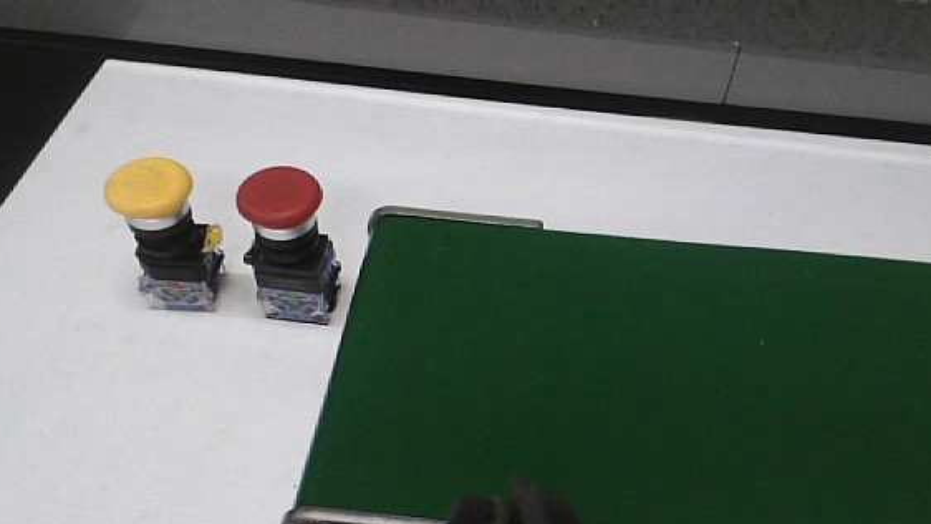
1. Nudging the red button at (x=280, y=198) so it sits nearer the image's vertical centre line means moving it which way, right or left? Return JSON.
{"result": "right"}
2. Is a small rightward camera yaw a good way to centre the yellow button at (x=148, y=186)? Return JSON.
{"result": "no"}
3. If this photo were printed on thin paper and viewed from the back against a light, which side would the yellow button at (x=148, y=186) be on, left or right? Return JSON.
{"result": "right"}
